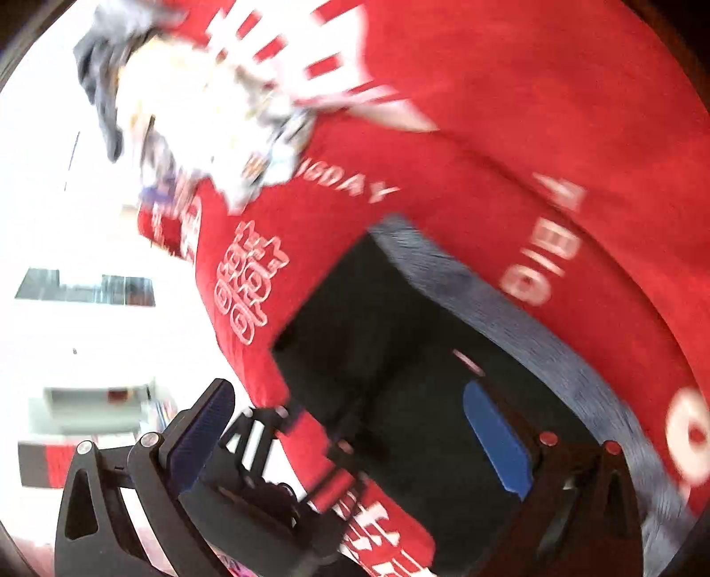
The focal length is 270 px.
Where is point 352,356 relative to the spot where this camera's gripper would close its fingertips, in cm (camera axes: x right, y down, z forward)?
(-0.1, 1.5, 10.3)

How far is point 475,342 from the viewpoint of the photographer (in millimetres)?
194

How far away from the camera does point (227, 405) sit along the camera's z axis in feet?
0.320

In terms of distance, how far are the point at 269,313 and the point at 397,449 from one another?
9.85 inches

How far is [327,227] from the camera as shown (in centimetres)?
32.6

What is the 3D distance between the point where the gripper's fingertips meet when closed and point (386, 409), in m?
0.107

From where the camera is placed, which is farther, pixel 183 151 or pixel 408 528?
pixel 183 151

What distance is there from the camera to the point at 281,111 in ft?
1.058

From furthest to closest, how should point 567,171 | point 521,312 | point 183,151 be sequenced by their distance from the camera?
point 183,151, point 521,312, point 567,171

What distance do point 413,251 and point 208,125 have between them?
370 millimetres

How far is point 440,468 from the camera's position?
181 millimetres

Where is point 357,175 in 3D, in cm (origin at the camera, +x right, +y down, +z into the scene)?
(0.7, -14.8, 31.0)

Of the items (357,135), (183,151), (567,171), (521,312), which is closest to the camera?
(567,171)

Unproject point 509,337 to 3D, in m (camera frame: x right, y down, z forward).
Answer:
(0.118, 0.030, 0.178)

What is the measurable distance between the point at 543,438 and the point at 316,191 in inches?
14.07

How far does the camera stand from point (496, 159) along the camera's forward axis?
201 millimetres

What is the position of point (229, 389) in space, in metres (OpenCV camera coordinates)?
(-0.050, 0.038, 0.100)

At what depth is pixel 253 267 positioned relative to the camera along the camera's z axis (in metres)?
0.398

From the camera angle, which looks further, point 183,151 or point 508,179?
point 183,151

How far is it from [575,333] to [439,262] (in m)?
0.134

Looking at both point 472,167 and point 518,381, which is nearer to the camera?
point 518,381

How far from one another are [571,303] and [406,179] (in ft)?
0.674

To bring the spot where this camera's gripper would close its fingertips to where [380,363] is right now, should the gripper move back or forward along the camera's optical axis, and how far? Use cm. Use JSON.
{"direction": "forward", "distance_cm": 9.7}

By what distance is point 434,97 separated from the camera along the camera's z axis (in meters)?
0.187

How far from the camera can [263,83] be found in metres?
0.291

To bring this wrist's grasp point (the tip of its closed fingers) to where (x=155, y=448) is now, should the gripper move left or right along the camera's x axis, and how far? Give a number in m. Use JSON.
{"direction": "left", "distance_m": 0.061}

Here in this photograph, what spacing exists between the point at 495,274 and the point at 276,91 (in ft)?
1.223
